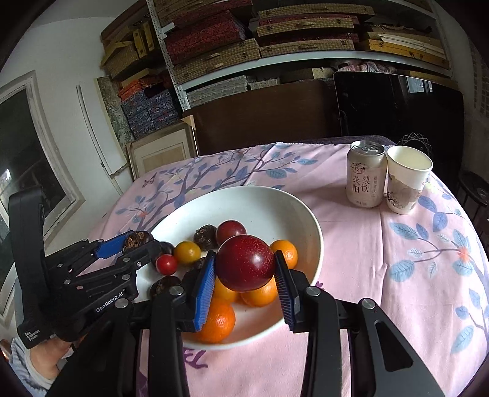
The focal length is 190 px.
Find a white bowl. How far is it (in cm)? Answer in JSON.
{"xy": [270, 214], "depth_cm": 28.2}
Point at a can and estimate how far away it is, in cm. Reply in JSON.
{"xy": [365, 157], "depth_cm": 20.7}
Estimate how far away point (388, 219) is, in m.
0.21
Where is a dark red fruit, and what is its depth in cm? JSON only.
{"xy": [245, 264], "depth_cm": 10.4}
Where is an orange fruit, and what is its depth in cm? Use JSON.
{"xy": [218, 327], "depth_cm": 13.4}
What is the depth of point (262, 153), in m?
0.47
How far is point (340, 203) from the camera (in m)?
0.27
